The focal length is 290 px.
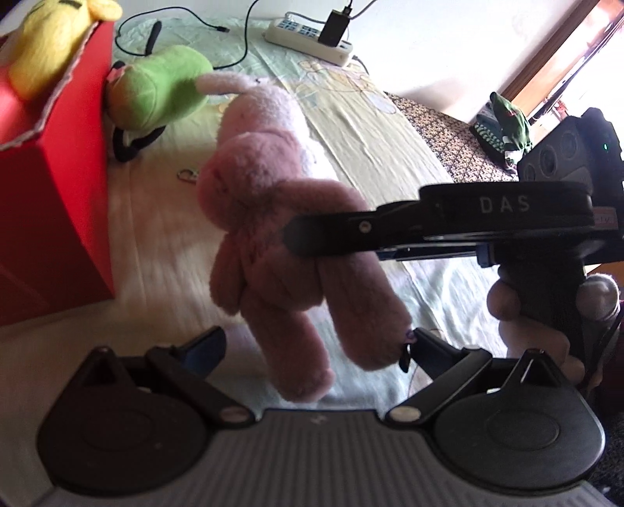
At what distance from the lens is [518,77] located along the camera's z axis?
864 mm

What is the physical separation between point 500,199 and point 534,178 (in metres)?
0.117

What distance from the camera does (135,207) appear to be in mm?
183

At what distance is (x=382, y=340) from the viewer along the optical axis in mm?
122

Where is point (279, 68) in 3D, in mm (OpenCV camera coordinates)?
(-63, -288, 366)

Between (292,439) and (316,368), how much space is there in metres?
0.086

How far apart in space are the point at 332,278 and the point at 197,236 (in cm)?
11.9

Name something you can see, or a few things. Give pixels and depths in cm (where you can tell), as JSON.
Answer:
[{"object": "power strip", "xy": [307, 37], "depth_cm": 40.3}, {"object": "black bar", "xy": [390, 230], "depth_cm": 11.3}, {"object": "pink plush bear", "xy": [272, 218], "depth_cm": 13.4}, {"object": "small metal ring", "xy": [187, 174]}]

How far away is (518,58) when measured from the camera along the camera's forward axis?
0.761m

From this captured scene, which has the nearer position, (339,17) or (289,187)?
(289,187)

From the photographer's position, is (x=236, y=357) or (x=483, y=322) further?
(x=483, y=322)

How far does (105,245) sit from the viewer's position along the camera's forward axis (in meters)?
0.148

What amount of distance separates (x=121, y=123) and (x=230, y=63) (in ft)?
0.815

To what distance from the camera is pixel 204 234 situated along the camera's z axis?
19.8cm

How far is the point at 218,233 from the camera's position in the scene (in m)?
0.203

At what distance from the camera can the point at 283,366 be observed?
136 mm

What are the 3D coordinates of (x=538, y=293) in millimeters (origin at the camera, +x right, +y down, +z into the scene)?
(110, 17, 117)

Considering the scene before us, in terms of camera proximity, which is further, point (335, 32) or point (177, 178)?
point (335, 32)
